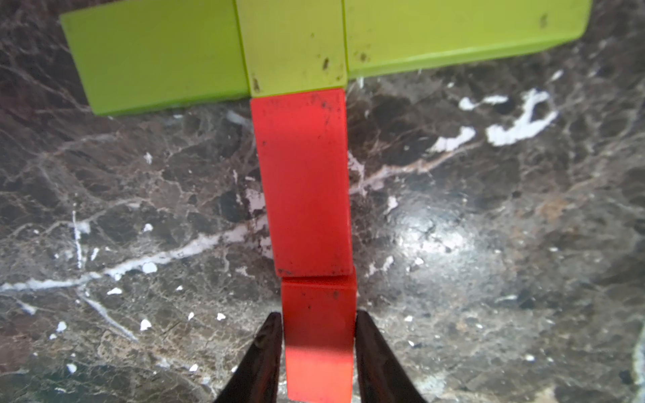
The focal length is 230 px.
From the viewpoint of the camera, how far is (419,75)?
7.6cm

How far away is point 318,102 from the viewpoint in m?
0.068

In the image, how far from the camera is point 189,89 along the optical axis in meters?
0.072

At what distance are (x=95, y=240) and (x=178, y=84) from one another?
0.299 feet

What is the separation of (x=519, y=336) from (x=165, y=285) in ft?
0.550

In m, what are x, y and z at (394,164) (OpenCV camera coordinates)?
(0.029, -0.011, 0.085)

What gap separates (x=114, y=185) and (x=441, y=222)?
0.462ft

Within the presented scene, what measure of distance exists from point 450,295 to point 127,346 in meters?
0.173

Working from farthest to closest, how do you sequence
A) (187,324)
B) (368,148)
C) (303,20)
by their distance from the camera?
(187,324) → (368,148) → (303,20)

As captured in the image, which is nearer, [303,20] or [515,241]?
[303,20]

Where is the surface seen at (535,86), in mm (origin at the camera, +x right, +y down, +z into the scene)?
(72, -34, 74)

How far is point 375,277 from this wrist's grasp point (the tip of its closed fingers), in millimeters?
31

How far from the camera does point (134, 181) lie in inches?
3.88

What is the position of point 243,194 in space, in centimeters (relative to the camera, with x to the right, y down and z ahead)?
(-3.1, 0.0, 9.5)

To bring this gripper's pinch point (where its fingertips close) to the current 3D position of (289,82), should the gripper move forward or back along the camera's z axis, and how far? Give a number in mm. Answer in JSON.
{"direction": "back", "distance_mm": 28}

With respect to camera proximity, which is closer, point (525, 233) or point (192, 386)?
point (525, 233)

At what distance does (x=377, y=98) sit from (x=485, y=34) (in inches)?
1.25

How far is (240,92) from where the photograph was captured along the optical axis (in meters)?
0.072

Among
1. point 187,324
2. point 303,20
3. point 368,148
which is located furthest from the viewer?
point 187,324

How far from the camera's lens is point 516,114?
0.077m

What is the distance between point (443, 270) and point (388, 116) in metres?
0.065

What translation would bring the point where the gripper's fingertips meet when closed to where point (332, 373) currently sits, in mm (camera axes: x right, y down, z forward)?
(7, 19, -1)

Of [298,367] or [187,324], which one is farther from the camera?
[187,324]

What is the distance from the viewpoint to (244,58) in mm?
68

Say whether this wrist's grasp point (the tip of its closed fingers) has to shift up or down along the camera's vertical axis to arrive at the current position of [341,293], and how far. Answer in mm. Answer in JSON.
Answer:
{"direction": "up", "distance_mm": 17}

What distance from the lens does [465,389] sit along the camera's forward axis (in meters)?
0.111

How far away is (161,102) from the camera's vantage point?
74 millimetres
